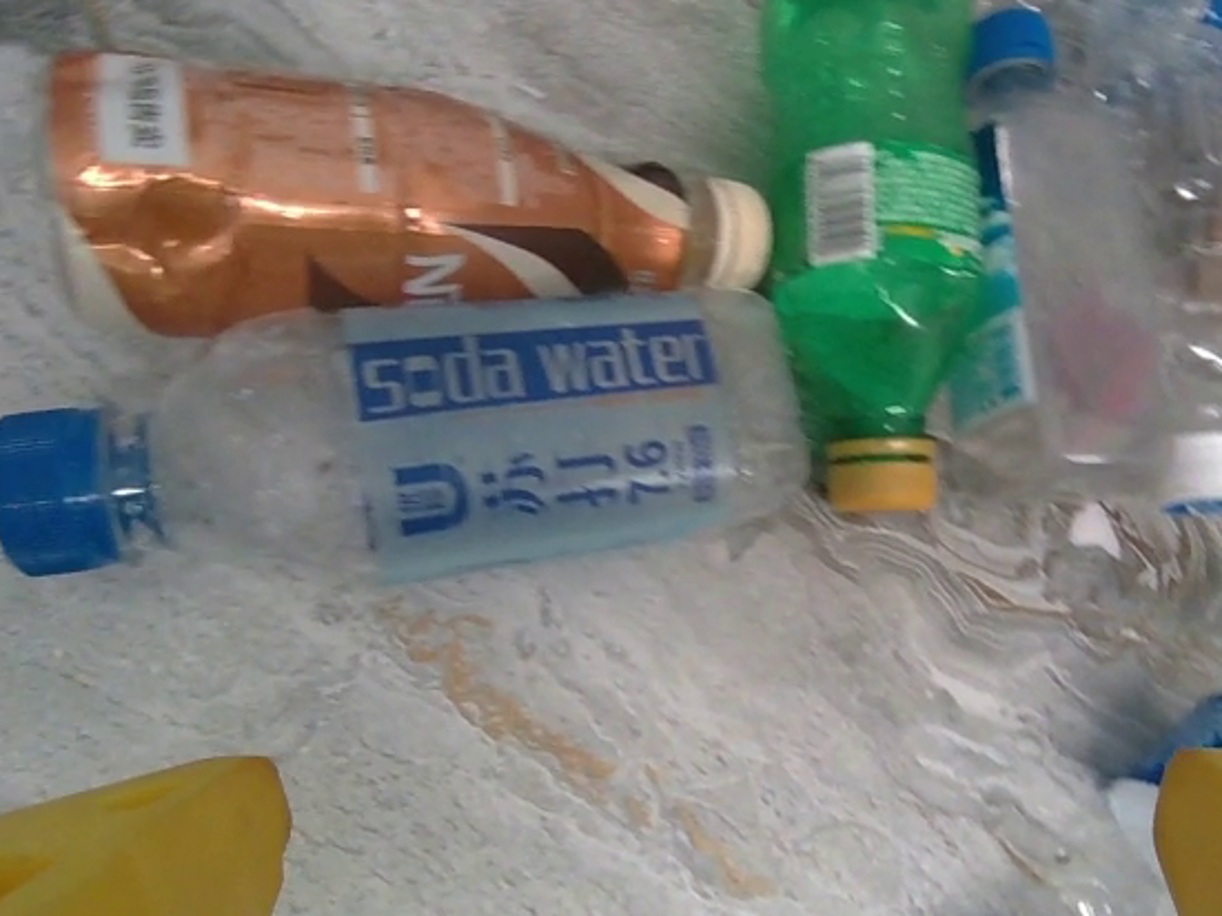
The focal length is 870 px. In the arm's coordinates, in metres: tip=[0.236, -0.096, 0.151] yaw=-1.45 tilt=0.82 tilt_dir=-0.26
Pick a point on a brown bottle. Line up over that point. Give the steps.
Brown bottle: pixel (362, 187)
Where the gripper would land: (513, 770)
Gap right in the picture ≈ -0.048 m
Gap up in the picture ≈ 0.114 m
Picture right, in the arm's axes = (cos(yaw), sin(yaw)) = (cos(-1.45), sin(-1.45)) = (0.121, -0.993)
Picture up, in the arm's axes = (-sin(yaw), cos(yaw)) = (0.993, 0.121)
Move = gap right × picture right + gap up × picture up = -0.048 × (0.121, -0.993) + 0.114 × (0.993, 0.121) = (0.107, 0.061) m
New position = tip + move = (0.236, -0.096) + (0.107, 0.061) = (0.343, -0.035) m
Length of the move = √(0.107² + 0.061²) = 0.123 m
Lined up before moving (within 0.02 m)? 0.123 ≥ 0.02, so no
